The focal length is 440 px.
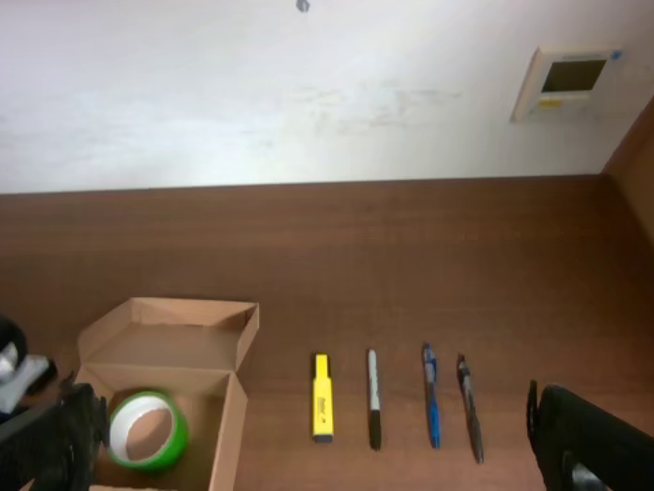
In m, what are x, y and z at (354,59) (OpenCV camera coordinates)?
(0.042, -0.278, 0.660)

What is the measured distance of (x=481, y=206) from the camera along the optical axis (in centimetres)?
81.2

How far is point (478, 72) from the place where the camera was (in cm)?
68.5

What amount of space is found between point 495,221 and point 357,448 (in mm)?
458

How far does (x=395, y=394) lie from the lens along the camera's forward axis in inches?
23.84

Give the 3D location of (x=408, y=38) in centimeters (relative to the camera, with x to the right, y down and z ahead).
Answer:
(11.7, -29.9, 63.8)

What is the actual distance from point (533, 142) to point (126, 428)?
79.5 cm

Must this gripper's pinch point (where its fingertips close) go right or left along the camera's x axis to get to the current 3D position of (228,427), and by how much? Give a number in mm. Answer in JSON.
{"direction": "left", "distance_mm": 114}

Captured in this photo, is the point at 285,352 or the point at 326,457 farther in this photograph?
the point at 285,352

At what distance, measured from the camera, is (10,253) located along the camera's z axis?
0.766 metres

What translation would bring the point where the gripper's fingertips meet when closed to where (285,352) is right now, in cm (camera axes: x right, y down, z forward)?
(-5.9, 12.1, 55.1)

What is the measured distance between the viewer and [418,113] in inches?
29.16

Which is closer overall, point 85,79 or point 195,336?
point 195,336

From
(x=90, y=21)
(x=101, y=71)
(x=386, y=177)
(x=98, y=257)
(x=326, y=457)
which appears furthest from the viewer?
(x=386, y=177)

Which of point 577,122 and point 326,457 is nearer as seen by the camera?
point 326,457

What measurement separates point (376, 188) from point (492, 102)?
0.247m

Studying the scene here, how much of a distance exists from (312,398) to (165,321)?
0.822ft

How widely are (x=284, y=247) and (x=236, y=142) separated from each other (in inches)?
8.02

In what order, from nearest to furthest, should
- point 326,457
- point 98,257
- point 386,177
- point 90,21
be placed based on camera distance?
point 326,457 < point 90,21 < point 98,257 < point 386,177

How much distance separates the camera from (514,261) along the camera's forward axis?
739 mm

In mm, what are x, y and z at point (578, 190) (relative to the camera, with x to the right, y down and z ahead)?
(473, -104, 835)

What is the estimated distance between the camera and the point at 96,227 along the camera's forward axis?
797 millimetres

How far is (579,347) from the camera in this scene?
644 mm

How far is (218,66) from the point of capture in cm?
66.2

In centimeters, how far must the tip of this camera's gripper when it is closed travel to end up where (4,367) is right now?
51.3

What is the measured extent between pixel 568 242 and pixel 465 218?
0.176m

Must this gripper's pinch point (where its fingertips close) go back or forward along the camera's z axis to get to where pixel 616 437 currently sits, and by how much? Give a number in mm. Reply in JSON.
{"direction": "back", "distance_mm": 25}
